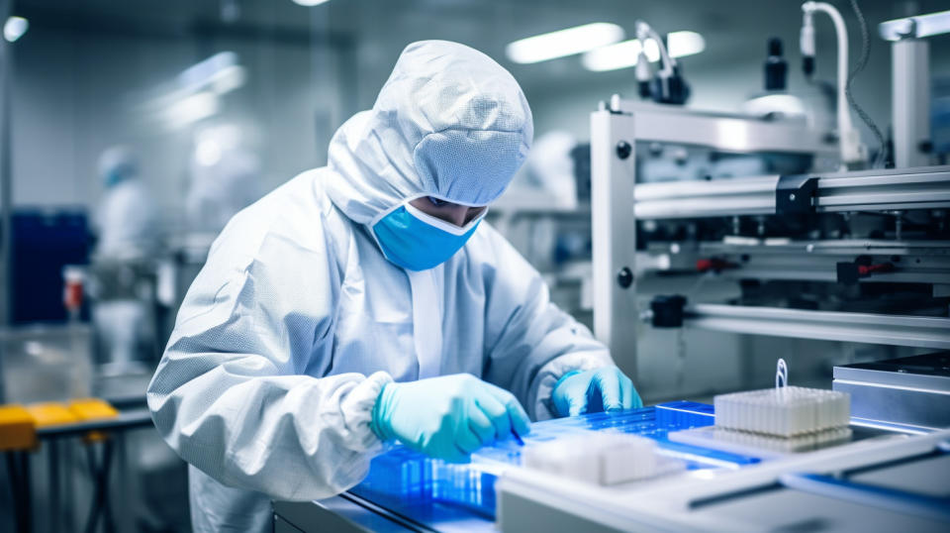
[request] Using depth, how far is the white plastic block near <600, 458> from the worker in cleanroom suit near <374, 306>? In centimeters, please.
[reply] 65.2 centimeters
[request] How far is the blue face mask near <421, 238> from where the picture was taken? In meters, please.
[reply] 1.837 meters
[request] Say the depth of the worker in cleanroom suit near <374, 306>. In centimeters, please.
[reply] 187.9 centimeters
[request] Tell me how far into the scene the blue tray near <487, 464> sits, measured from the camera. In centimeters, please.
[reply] 150.9 centimeters
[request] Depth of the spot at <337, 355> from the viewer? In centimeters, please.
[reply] 183.5 centimeters
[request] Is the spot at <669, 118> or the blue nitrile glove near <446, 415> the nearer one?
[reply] the blue nitrile glove near <446, 415>
